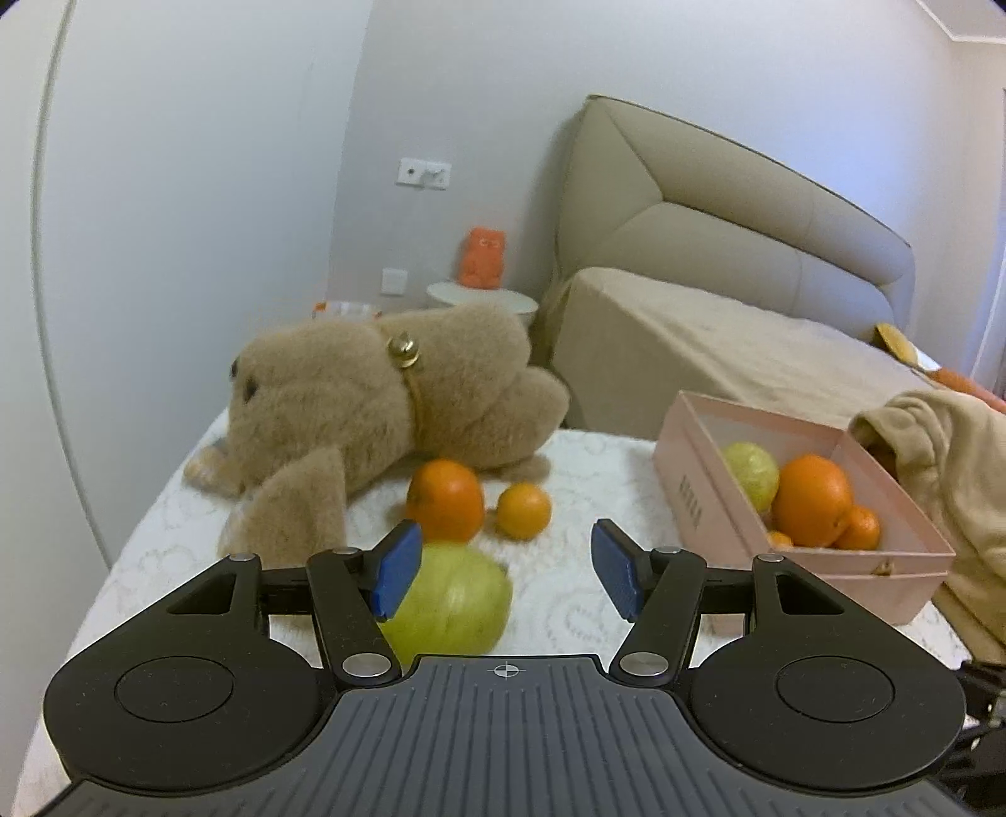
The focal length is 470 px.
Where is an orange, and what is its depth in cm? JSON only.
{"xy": [445, 500], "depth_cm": 24.6}
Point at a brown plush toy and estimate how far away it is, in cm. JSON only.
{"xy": [330, 401], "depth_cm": 22.9}
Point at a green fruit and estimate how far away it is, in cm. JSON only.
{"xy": [752, 466], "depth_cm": 30.6}
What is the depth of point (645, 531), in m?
0.309
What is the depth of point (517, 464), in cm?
33.2
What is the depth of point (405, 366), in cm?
26.0
